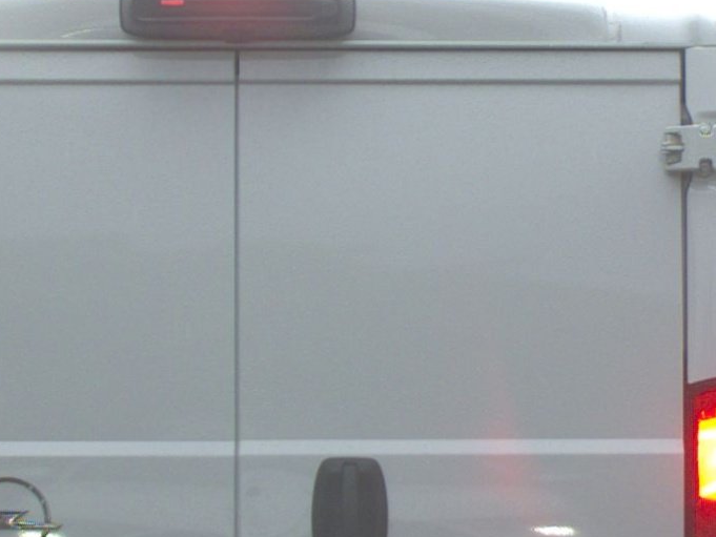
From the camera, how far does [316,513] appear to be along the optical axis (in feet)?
21.8

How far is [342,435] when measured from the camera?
6681mm

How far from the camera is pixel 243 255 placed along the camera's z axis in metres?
6.69

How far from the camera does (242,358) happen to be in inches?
263

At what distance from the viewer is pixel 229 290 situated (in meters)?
6.72

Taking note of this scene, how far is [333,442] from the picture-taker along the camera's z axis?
6.67m

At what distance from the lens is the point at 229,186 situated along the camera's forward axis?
22.1ft

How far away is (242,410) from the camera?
6679mm
